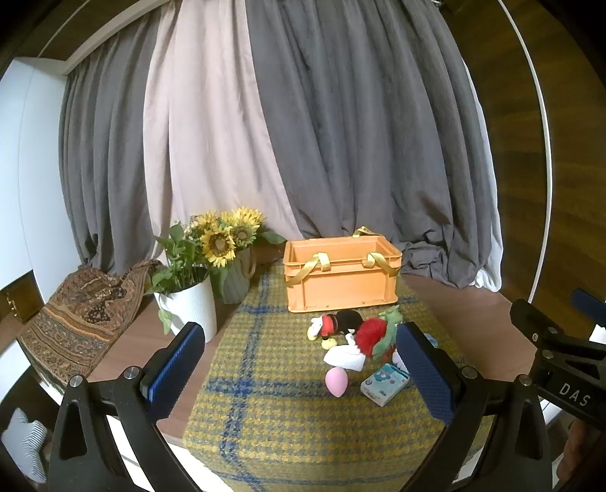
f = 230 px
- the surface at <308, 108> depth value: 583 mm.
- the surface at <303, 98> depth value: 561 mm.
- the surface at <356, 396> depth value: 331 mm.
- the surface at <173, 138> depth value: 616 mm.
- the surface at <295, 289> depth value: 569 mm.
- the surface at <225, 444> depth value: 251 mm.
